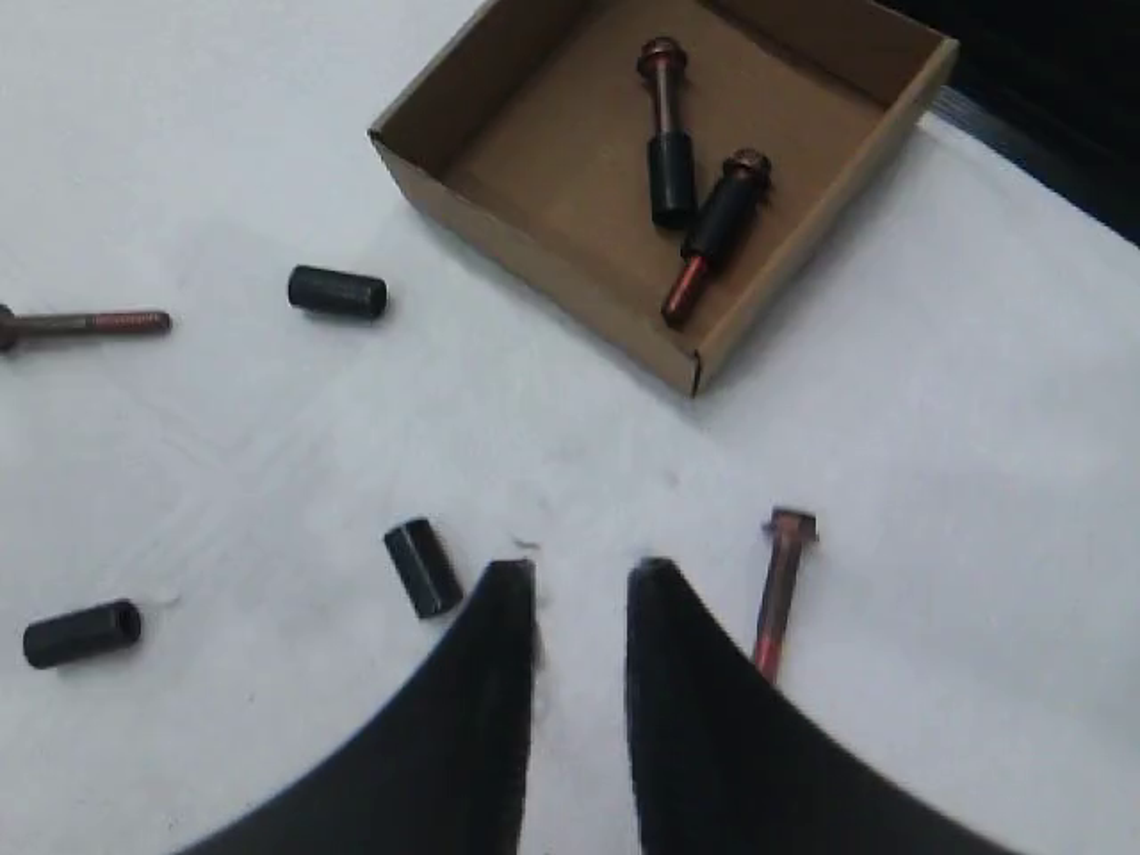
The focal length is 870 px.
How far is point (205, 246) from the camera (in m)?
0.344
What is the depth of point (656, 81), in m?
0.340
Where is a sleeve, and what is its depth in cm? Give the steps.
Pixel: (423, 565)
Edges: (403, 522), (445, 613)
Size in the image = √((445 - 403)² + (613 - 522)²) = 100 px
Physical size ≈ 3.4 cm
Distance from the camera = focal length · physical size / size in the image = 870 · 3.4 / 100 = 29.6 cm
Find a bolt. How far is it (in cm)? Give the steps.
Pixel: (782, 588)
Edges: (777, 676), (792, 509)
Size in the image = √((792 - 777)² + (676 - 509)²) = 168 px
Physical size ≈ 5.6 cm
Distance from the camera = focal length · physical size / size in the image = 870 · 5.6 / 168 = 29.0 cm
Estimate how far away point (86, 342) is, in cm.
33.7
